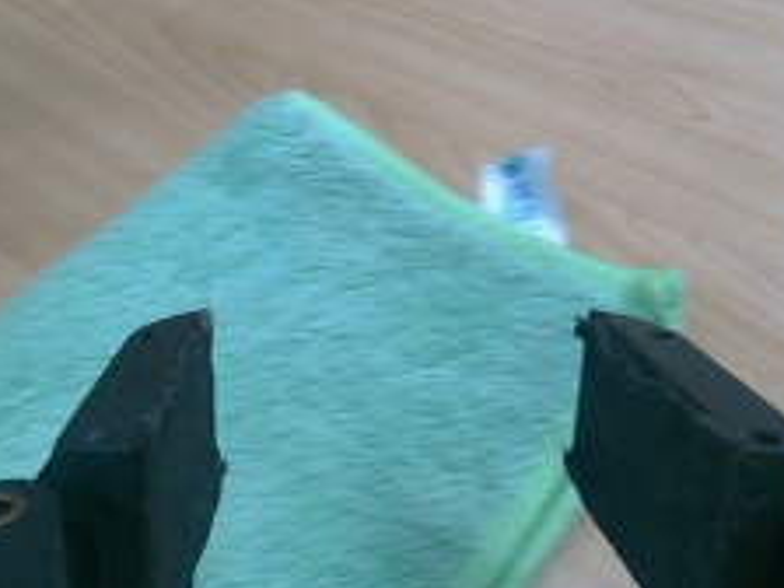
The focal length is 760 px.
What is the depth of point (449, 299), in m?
0.17
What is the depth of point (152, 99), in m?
0.24
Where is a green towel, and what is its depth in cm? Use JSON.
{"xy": [397, 306], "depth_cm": 17.1}
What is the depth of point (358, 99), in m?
0.23
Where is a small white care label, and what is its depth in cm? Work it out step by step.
Pixel: (516, 183)
Opposite edges: (490, 209), (555, 195)
Span in the image = √((555 − 490)² + (209 − 195)²) = 66 px
True span ≈ 1.7 cm
Depth = focal length × true span / span in the image = 760 × 1.7 / 66 = 19.6 cm
